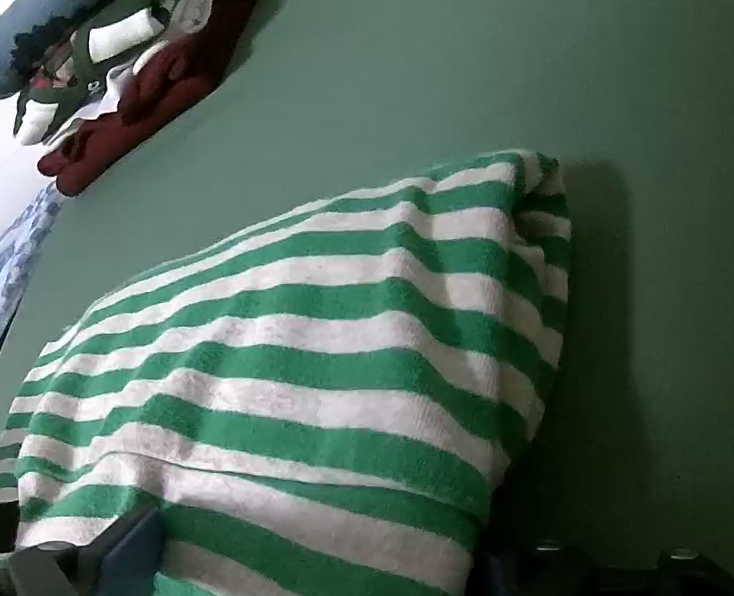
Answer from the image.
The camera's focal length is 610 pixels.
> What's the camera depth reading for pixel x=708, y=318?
5.9 inches
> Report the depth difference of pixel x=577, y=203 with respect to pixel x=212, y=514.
3.0 inches
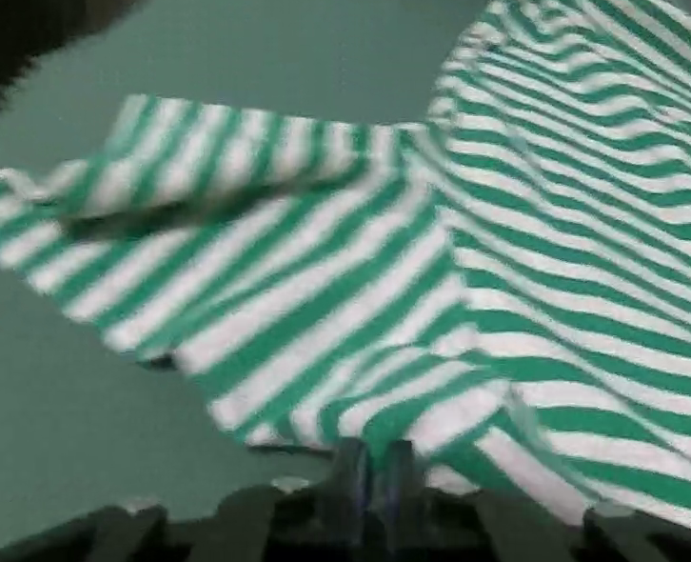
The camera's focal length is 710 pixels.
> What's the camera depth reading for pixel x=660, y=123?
14.6 inches
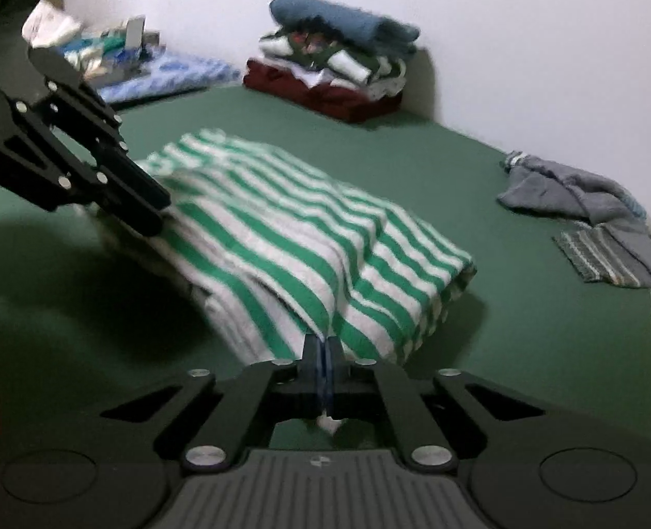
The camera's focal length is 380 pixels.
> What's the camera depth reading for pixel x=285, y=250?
8.4 inches
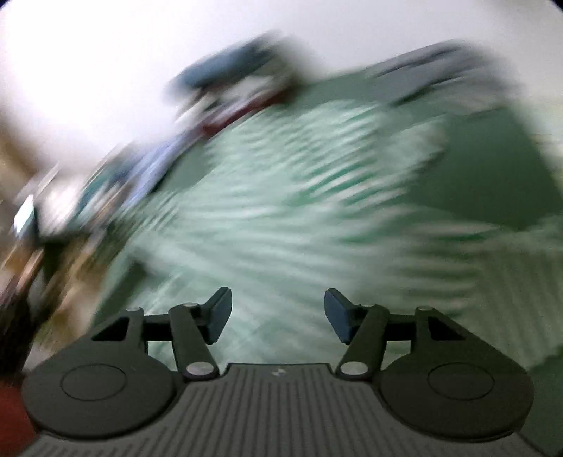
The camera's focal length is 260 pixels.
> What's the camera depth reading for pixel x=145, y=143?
40.2 inches
